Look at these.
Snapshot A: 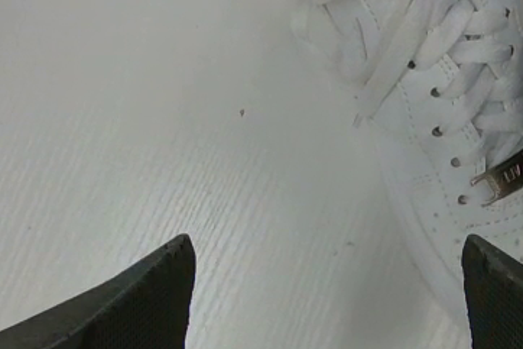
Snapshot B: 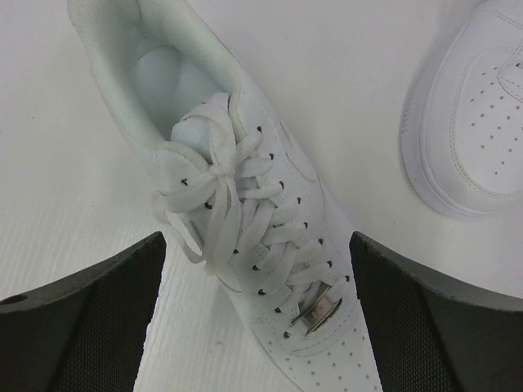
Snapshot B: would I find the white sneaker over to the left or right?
right

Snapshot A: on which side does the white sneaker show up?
right

